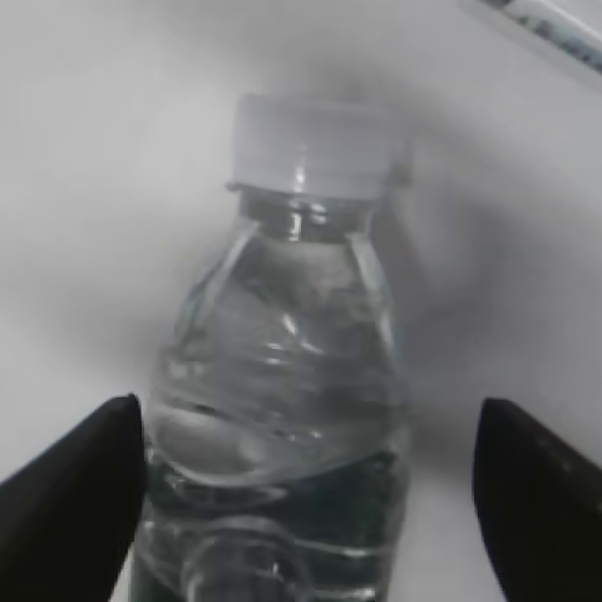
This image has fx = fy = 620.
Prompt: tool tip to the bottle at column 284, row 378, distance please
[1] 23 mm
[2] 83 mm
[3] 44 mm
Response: [1]

